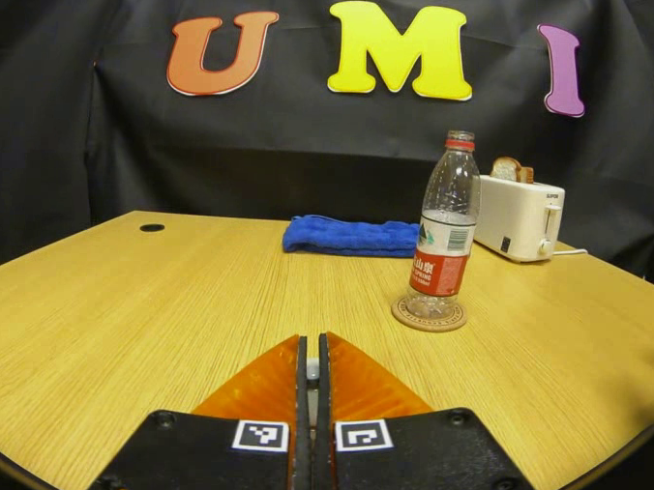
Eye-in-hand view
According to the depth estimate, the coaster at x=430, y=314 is 12.4 inches from the camera.
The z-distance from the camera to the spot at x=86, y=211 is 27.1 inches.
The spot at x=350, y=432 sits 2.8 inches from the camera.
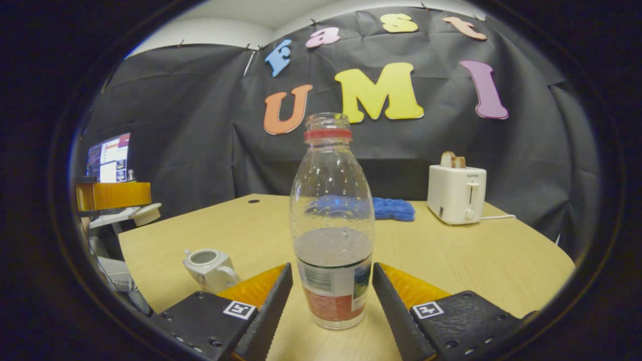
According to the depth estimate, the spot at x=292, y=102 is 33.2 inches from the camera.
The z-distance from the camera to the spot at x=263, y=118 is 37.3 inches.
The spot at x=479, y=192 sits 12.0 inches from the camera.
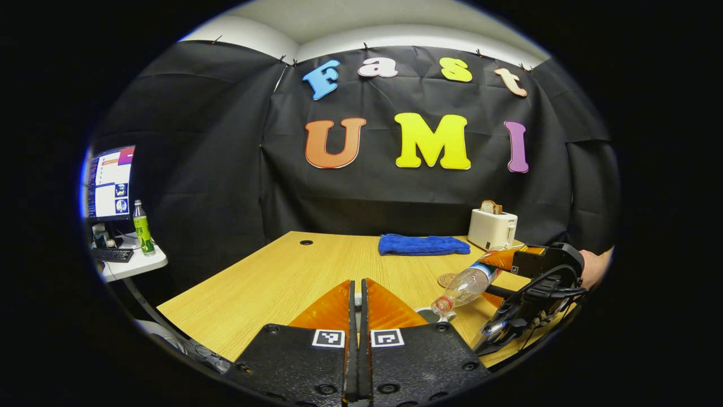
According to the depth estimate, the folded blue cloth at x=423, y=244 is 23.4 inches from the camera.
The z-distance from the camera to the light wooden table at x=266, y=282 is 13.6 inches.
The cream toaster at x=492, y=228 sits 19.6 inches from the camera.
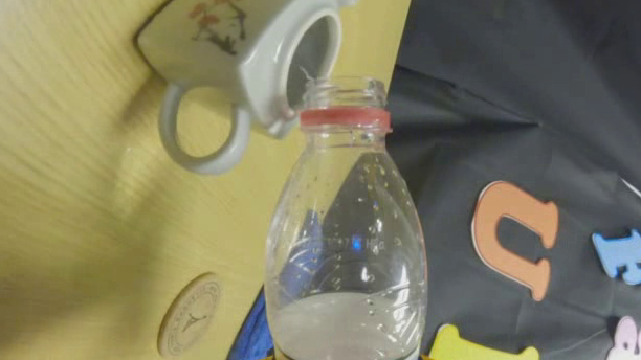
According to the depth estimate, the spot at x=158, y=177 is 6.6 inches from the camera.
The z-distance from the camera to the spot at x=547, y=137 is 38.2 inches.
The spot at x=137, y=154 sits 5.5 inches from the camera.
